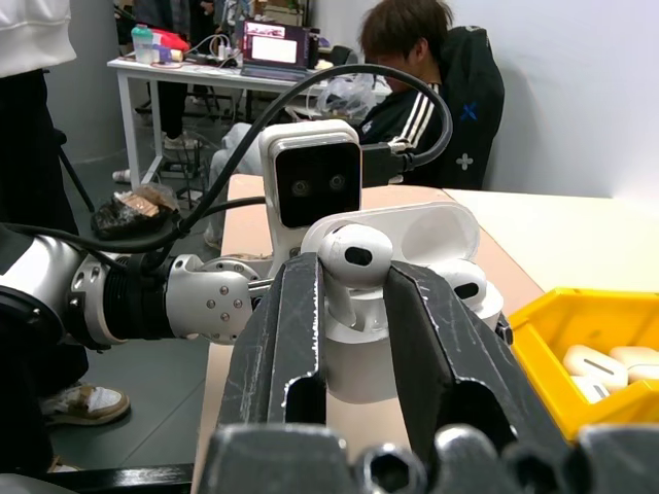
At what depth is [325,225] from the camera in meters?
0.119

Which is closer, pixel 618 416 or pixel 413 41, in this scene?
pixel 618 416

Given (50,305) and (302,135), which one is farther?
(50,305)

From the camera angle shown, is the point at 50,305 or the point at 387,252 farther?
the point at 50,305

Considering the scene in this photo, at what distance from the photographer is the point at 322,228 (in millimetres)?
119

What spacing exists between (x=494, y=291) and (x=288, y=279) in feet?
0.292

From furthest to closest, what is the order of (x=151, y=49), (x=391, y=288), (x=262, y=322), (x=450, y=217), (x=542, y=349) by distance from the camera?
(x=151, y=49), (x=542, y=349), (x=450, y=217), (x=391, y=288), (x=262, y=322)

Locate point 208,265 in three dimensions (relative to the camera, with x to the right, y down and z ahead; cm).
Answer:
(-7.5, 1.3, 26.1)

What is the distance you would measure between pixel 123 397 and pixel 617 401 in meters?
1.062

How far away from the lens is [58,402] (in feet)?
3.135

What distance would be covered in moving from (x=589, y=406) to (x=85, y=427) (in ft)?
3.582

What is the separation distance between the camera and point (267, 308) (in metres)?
0.072

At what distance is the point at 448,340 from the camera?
65 mm

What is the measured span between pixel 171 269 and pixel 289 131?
0.417ft

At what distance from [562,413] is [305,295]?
300mm

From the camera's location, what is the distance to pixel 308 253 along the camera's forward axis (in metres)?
0.095

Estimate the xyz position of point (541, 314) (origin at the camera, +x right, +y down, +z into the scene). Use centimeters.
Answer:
(20.0, 6.4, 37.3)

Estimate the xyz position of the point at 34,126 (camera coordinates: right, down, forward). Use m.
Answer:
(-0.568, -0.232, 0.786)

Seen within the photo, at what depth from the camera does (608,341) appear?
0.398 m

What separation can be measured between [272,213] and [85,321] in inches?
5.87

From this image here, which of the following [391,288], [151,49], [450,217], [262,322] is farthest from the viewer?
[151,49]

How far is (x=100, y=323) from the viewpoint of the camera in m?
0.250

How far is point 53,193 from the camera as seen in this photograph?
84.4 cm
